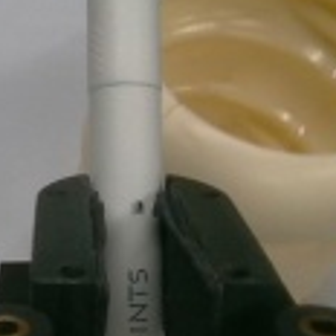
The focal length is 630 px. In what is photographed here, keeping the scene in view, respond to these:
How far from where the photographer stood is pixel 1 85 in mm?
294

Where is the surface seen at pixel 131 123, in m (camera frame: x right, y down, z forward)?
(-0.006, -0.006, 0.091)

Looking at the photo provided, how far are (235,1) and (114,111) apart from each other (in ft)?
0.455

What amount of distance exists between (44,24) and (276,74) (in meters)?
0.149

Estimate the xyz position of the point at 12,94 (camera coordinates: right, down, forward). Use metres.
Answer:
(-0.074, -0.035, 0.293)

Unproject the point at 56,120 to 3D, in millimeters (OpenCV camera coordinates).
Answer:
(-52, -22, 289)

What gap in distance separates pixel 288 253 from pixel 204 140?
0.049 meters

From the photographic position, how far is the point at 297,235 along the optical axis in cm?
17.6

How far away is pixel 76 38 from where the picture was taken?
32.4cm

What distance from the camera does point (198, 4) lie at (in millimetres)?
214

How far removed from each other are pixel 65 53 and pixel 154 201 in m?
0.236

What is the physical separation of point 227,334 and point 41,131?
0.222 m

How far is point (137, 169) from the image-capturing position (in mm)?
91

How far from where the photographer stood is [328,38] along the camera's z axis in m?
0.218

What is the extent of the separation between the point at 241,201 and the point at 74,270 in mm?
99

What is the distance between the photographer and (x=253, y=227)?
0.171 metres

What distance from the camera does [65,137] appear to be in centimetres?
28.3

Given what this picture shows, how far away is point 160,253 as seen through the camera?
9.3cm
